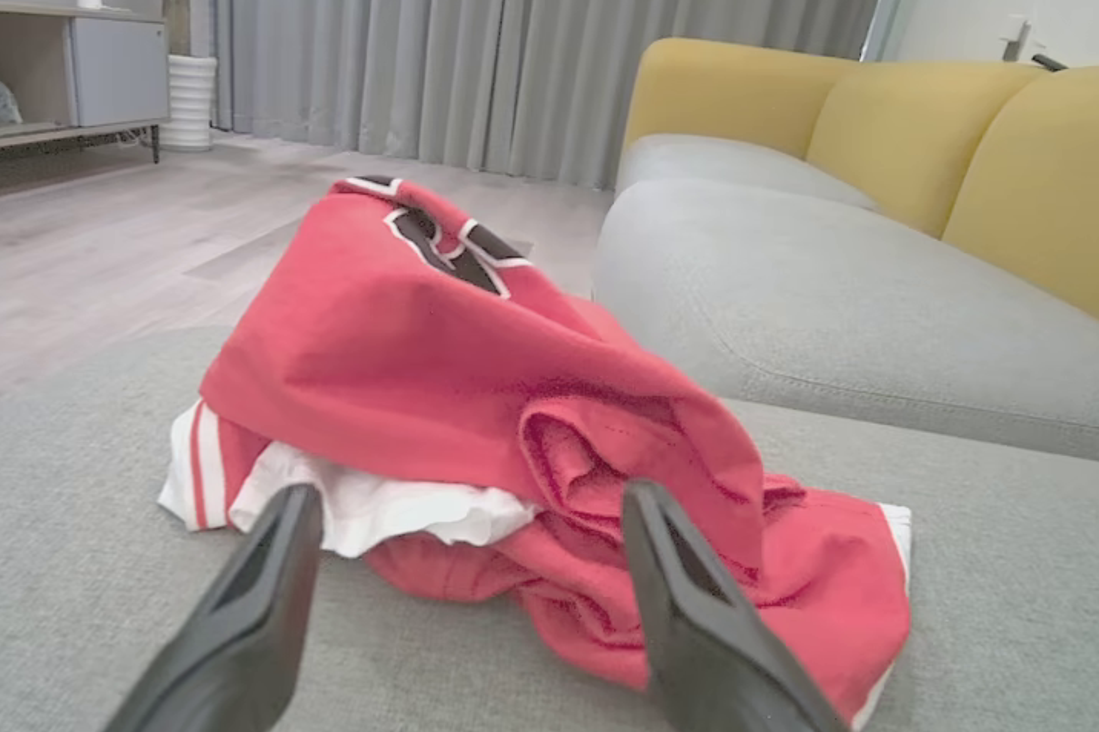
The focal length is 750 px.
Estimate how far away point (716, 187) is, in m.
1.322
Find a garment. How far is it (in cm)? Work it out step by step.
Location: (482, 398)
Endpoints: (233, 331), (909, 576)
Apparent span = sqrt((909 - 233)^2 + (576 - 331)^2) = 719 px
Real span ≈ 24.0 cm
Distance from the camera = focal length * real span / apparent span = 750 * 24.0 / 719 = 25.0 cm
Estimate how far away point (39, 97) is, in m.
2.222
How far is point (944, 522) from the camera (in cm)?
31.9
